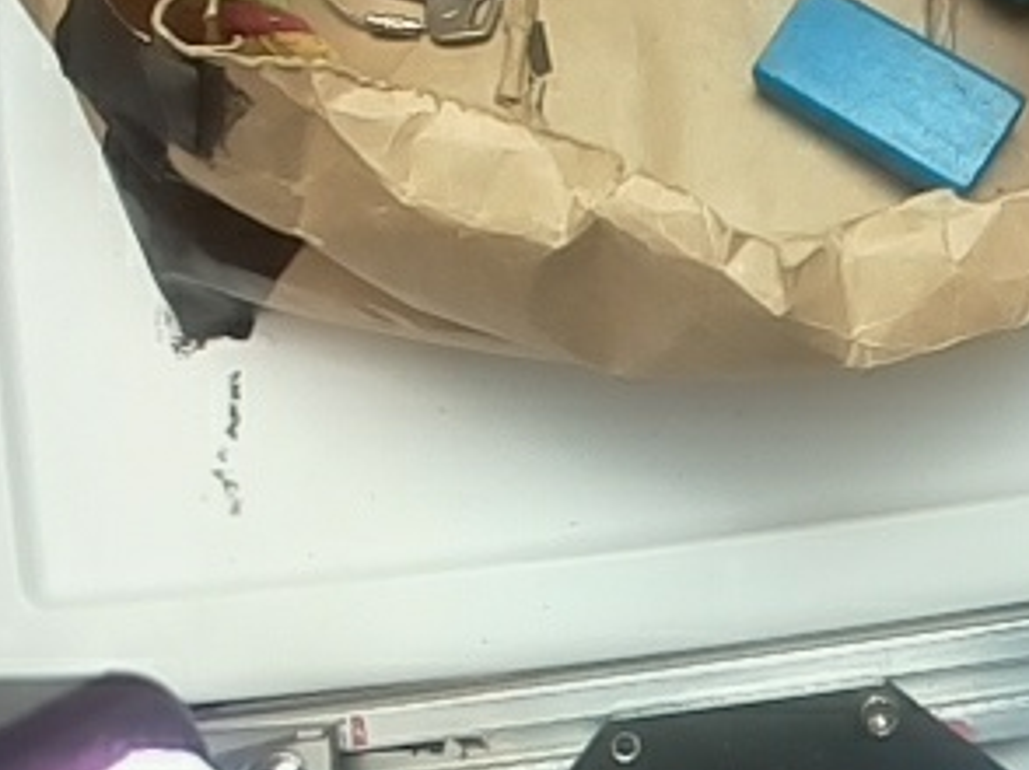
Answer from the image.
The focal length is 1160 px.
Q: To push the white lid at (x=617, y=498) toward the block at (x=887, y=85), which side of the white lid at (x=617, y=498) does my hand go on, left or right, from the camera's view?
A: Left
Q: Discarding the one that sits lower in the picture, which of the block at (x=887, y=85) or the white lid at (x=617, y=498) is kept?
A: The block
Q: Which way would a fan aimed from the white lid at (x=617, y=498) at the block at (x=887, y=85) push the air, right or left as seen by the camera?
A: Right
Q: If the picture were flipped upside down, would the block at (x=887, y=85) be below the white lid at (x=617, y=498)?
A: Yes
